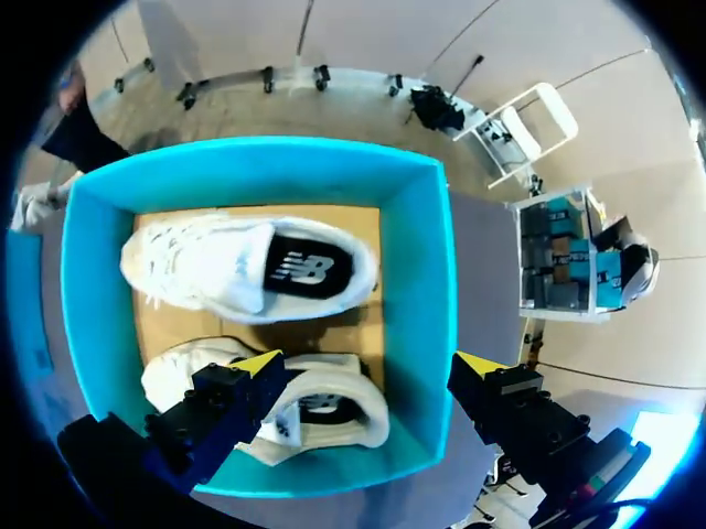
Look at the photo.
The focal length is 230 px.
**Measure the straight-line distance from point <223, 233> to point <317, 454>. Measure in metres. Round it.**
0.24 m

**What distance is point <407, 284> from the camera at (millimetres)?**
242 mm

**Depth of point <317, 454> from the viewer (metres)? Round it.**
0.19 m

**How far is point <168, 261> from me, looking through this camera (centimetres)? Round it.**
15 cm

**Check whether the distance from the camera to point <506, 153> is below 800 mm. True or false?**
False

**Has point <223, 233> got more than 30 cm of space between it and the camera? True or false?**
False

